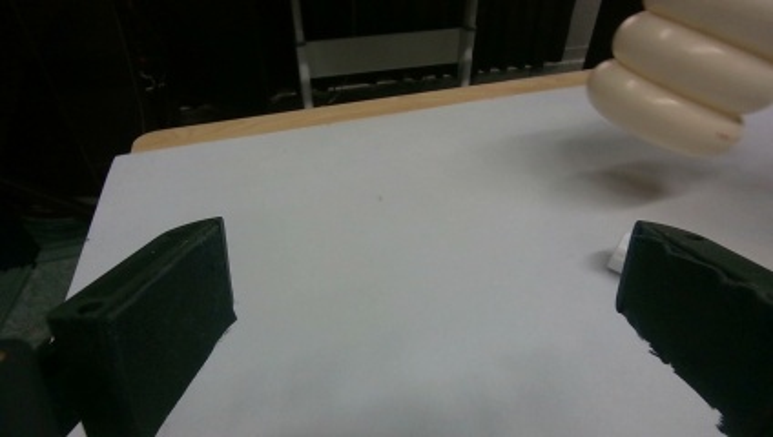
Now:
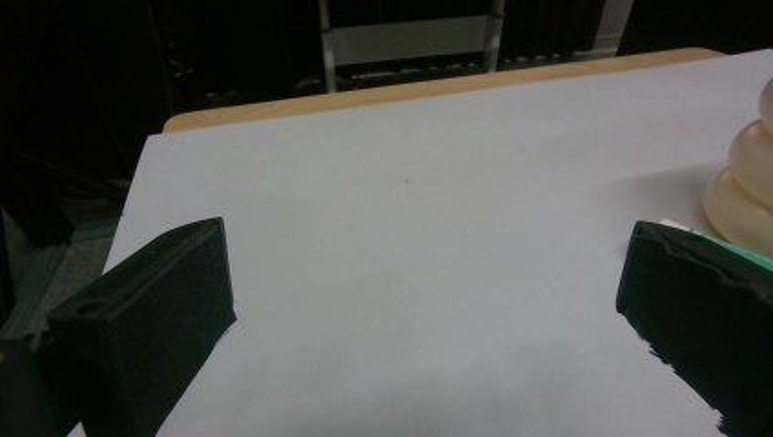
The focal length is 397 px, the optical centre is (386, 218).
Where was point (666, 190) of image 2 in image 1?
[630, 200]
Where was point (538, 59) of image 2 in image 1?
[510, 70]
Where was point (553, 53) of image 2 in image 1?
[524, 64]
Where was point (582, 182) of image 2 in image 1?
[551, 195]
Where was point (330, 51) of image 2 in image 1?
[306, 65]
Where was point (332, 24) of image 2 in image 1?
[307, 38]
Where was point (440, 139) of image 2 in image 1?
[413, 154]
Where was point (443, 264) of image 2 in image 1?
[417, 281]
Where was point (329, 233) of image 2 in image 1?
[302, 253]
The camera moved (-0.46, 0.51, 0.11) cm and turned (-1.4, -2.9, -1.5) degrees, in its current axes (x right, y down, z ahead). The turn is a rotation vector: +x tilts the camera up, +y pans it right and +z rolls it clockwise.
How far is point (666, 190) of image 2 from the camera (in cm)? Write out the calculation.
In image 1: (630, 200)
Lens distortion: small
Corrected for the turn = (630, 200) rotated by (1.4, 2.9, 1.5) degrees = (659, 196)
Parallax in x = 659 − 666 = -7 px, too small to triangulate
Estimated depth ≈ 29.2 cm
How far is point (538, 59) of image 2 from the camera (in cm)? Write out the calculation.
In image 1: (510, 70)
Lens distortion: small
Corrected for the turn = (510, 70) rotated by (1.4, 2.9, 1.5) degrees = (538, 60)
Parallax in y = 60 − 59 = 1 px, too small to triangulate
Estimated depth ≈ 230.6 cm
